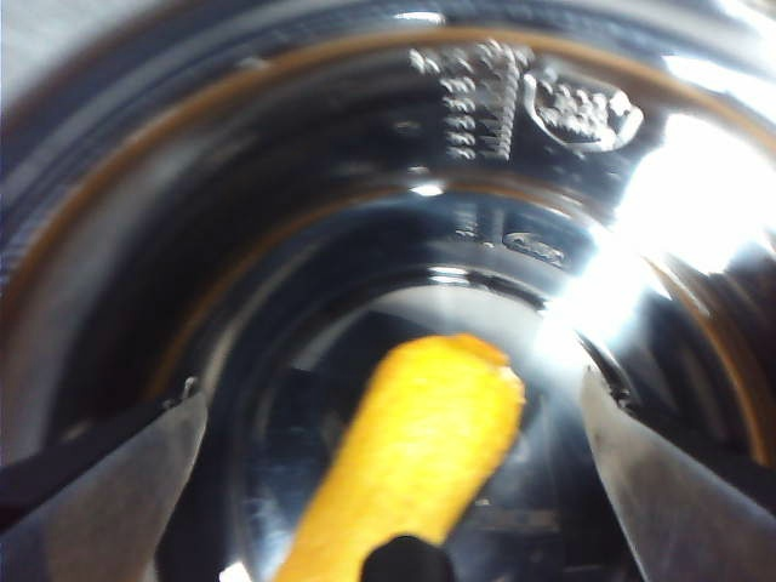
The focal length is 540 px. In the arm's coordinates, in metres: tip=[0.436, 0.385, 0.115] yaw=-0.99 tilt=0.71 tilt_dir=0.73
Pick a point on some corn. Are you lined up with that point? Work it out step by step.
Corn: pixel (414, 461)
Spot straight below the gripper: (400, 398)
Error right in the picture ≈ 0.003 m
Error up in the picture ≈ -0.015 m
Picture right, in the arm's axes = (cos(yaw), sin(yaw)) = (cos(-0.99), sin(-0.99)) = (0.549, -0.836)
Picture up, in the arm's axes = (-sin(yaw), cos(yaw)) = (0.836, 0.549)
Move = error right × picture right + error up × picture up = 0.003 × (0.549, -0.836) + (-0.015) × (0.836, 0.549) = (-0.011, -0.011) m
New position = tip + move = (0.436, 0.385) + (-0.011, -0.011) = (0.425, 0.374) m
Length of the move = √((-0.011)² + (-0.011)²) = 0.016 m
Lined up (within 0.02 m)? 0.016 < 0.02, so yes
